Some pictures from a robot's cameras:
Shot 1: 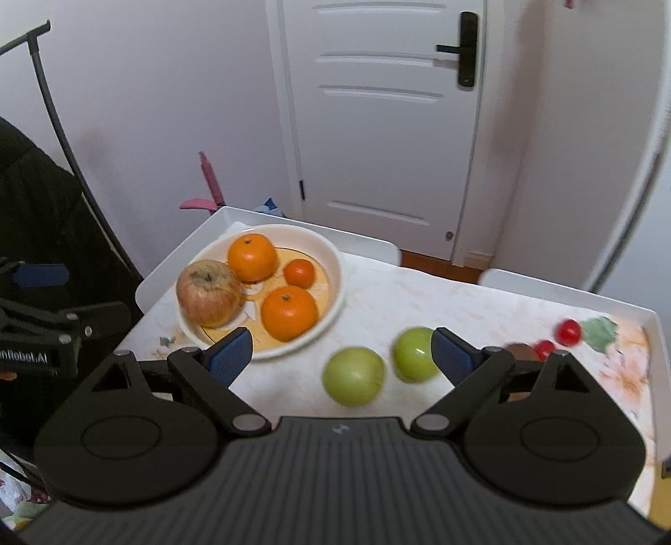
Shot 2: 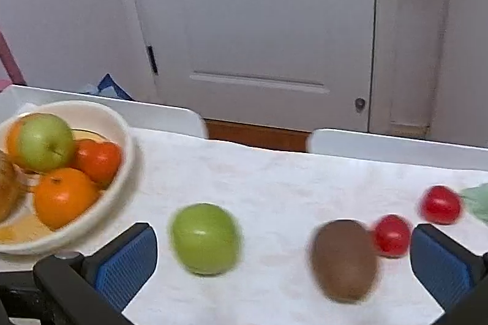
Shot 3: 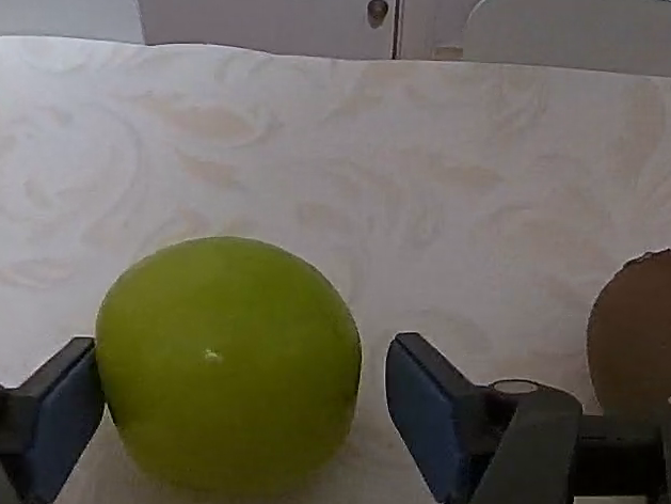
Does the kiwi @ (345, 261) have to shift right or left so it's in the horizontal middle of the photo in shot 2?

Left.

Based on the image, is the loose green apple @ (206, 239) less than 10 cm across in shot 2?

Yep.

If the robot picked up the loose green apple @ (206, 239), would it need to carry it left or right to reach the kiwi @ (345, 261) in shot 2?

Right.

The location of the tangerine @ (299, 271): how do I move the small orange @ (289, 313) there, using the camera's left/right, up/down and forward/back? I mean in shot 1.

Right by 0.2 cm, up by 3.8 cm and forward by 6.0 cm.

